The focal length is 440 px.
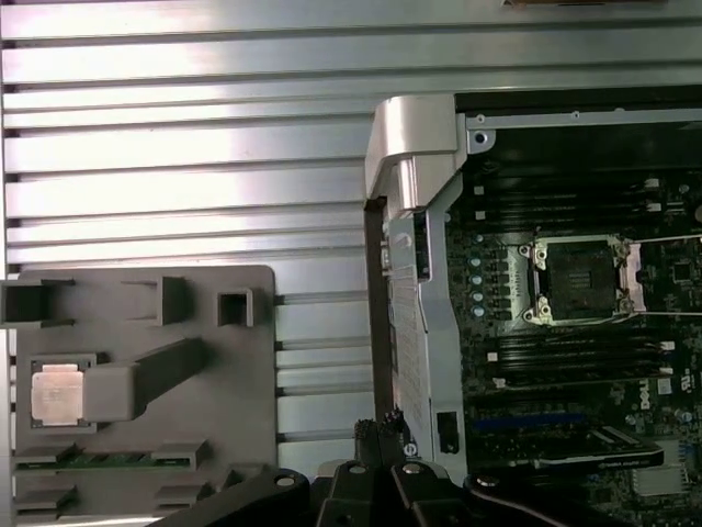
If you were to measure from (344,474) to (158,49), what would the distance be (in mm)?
409

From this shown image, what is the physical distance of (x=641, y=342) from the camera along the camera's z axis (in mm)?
365

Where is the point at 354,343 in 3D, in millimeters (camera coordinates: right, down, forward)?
(5, 64, 381)

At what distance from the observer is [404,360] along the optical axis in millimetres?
294

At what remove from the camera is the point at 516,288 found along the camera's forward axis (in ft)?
1.20

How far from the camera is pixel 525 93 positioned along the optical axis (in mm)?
217

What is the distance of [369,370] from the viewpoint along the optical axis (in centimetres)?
38.0

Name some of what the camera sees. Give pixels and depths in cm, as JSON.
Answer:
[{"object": "black metal-framed socket", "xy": [578, 279], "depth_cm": 36.7}, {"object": "cpu", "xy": [57, 392], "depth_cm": 35.1}]

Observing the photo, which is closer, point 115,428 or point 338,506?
point 338,506

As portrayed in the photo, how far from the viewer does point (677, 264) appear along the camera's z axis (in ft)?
1.22

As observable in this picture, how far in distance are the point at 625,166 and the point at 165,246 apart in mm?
400

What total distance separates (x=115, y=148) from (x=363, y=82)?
22.8cm

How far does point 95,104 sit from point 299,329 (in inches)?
10.64

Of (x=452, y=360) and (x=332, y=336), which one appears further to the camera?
(x=332, y=336)

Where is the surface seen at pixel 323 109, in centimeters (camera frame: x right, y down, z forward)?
(-2.4, -14.3, 38.7)

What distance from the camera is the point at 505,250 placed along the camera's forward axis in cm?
36.3

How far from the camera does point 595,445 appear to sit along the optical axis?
1.001ft
